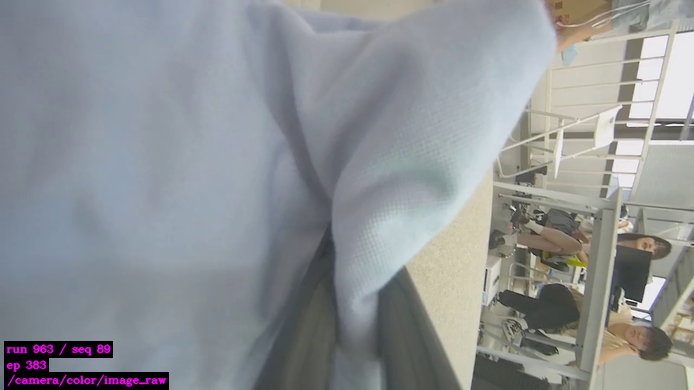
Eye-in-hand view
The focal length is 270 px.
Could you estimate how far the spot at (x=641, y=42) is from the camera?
195 cm
